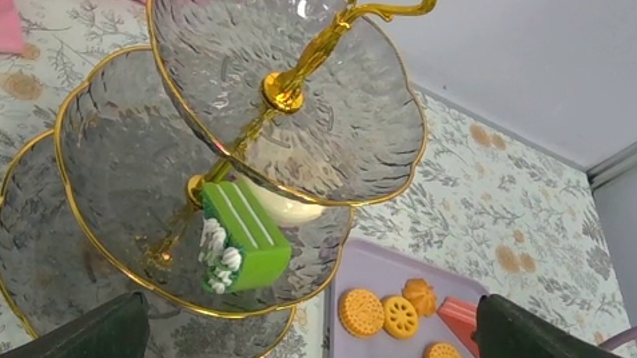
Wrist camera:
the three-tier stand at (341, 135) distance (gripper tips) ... 17.9 centimeters
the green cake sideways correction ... Left: 4.3 centimeters
